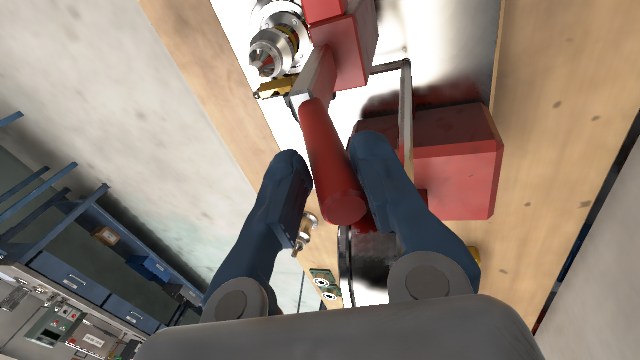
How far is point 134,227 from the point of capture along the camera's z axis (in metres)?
3.02

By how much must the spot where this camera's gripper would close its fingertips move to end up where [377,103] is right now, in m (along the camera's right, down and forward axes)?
(0.084, -0.109, 0.291)

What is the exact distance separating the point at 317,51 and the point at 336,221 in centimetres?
16.4

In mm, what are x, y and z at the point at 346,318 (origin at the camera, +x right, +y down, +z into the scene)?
(5, 24, 46)

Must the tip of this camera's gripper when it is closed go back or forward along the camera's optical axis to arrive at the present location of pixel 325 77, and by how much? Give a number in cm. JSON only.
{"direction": "forward", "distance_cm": 7.5}

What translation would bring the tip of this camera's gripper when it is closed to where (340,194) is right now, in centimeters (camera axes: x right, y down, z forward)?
(0.3, 1.3, -3.0)

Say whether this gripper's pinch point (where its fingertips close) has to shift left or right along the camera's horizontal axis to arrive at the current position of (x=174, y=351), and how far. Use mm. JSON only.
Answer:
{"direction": "left", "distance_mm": 32}

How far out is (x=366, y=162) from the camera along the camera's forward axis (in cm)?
10.1

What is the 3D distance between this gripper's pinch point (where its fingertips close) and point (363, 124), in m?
0.31

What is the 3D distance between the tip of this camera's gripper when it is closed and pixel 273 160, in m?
0.03

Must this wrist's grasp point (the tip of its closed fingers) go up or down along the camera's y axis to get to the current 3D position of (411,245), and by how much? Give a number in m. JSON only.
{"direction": "down", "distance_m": 0.026}

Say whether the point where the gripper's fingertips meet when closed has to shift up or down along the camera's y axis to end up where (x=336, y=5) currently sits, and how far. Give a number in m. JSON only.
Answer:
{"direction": "up", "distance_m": 0.127}

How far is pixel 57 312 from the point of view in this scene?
7.457 feet

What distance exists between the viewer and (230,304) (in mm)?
72

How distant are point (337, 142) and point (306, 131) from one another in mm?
23

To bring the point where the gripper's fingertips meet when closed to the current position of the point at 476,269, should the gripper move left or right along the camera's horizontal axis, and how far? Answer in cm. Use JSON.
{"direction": "right", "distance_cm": 3.2}

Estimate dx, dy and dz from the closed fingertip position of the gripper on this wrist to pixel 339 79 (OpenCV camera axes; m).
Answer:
(0.013, -0.084, 0.125)

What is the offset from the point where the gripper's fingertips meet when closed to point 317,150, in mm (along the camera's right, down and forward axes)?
(-6, -5, -5)

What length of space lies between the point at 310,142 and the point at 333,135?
11mm

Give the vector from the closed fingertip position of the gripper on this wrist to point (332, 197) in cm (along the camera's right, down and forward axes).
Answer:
(0.0, 1.4, -2.9)
